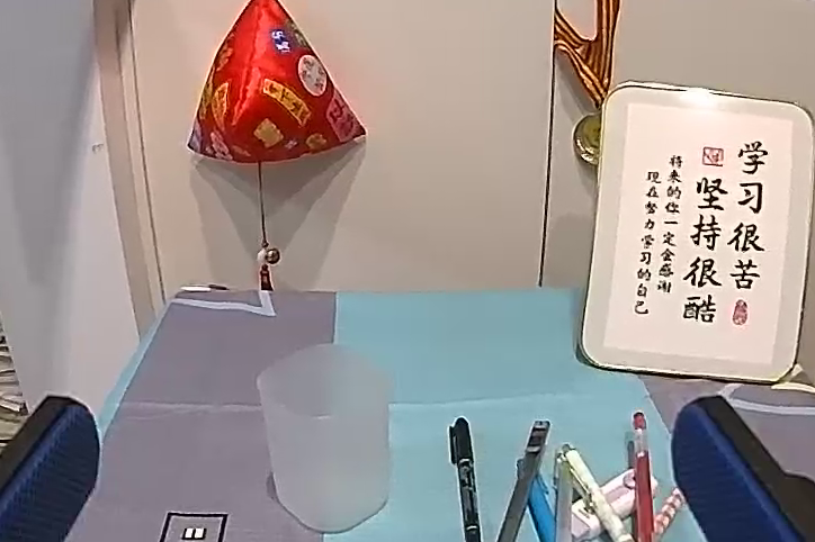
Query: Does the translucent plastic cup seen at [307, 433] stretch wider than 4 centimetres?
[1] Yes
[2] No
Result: [1]
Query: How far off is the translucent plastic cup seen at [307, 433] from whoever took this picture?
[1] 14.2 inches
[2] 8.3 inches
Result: [1]
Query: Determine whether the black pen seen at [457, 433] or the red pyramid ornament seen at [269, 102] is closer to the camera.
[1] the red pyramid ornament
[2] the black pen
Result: [2]
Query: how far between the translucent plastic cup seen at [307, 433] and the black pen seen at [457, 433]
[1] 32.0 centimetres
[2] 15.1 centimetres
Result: [2]
